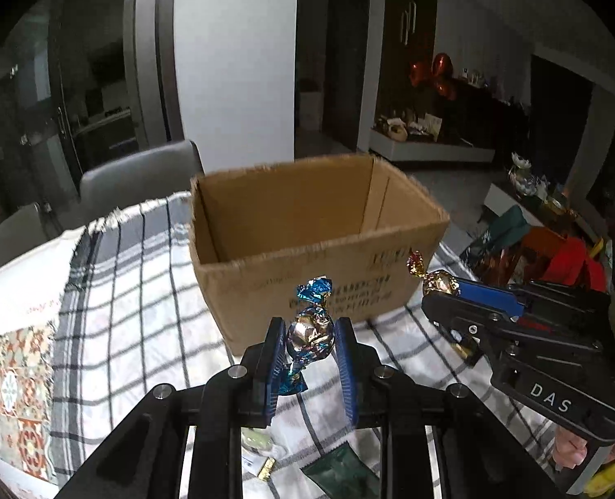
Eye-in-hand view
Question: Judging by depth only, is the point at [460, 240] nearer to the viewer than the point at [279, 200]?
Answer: No

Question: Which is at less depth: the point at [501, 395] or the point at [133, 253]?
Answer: The point at [501, 395]

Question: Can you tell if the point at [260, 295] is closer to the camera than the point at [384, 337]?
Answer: Yes

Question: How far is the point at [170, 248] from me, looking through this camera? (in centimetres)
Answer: Approx. 39.4 centimetres

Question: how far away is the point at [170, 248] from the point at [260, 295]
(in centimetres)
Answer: Approx. 28.9 centimetres

